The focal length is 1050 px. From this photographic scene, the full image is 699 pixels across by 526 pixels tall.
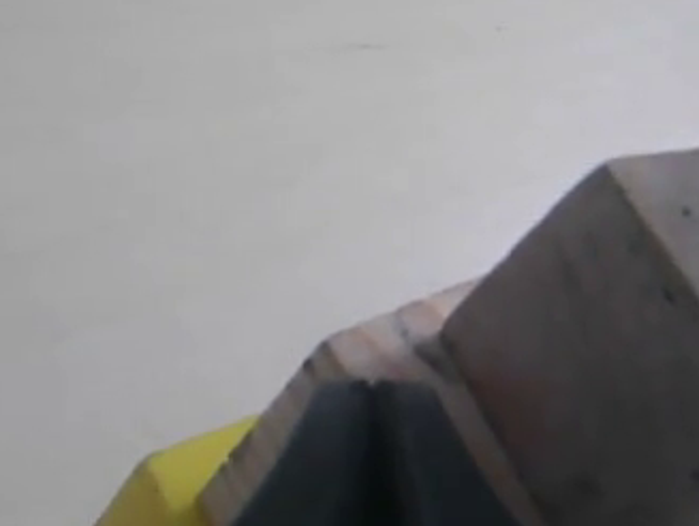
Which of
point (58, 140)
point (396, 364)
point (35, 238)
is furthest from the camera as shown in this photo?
point (58, 140)

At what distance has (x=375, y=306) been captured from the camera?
0.418 m

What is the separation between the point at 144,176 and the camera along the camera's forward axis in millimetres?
400

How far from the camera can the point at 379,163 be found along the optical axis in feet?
1.552

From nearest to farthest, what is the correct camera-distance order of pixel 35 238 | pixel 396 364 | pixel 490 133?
pixel 396 364 → pixel 35 238 → pixel 490 133

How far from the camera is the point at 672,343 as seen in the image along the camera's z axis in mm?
119

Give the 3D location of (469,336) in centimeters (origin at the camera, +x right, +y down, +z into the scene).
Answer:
(1.6, 1.0, 14.1)

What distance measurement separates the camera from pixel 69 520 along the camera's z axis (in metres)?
0.309

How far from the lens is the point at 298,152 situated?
44.9 cm

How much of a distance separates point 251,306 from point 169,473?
0.702 feet

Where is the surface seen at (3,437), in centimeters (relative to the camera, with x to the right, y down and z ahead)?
(-10.0, 5.0, 31.4)

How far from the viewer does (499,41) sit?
1.936ft

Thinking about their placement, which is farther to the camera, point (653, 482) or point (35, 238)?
point (35, 238)

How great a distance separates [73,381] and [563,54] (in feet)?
1.278

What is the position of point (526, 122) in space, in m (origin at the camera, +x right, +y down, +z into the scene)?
(0.094, -0.074, 0.553)

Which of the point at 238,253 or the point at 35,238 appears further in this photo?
the point at 238,253

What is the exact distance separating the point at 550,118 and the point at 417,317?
43.9 cm

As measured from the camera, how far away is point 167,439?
13.38 inches

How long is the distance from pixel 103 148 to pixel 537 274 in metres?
0.294

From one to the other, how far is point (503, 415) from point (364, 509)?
4.9 cm

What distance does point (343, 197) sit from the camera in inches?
17.62

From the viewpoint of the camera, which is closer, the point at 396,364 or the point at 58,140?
the point at 396,364

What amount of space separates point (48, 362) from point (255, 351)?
0.242 feet
